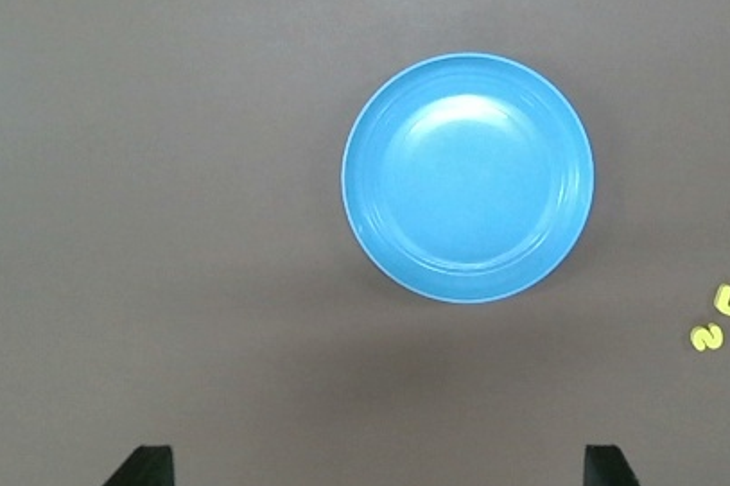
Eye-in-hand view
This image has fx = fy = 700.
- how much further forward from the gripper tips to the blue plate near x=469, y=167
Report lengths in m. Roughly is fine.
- 0.40 m
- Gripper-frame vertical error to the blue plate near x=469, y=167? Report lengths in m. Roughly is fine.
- 0.05 m up
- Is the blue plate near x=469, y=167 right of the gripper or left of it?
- right
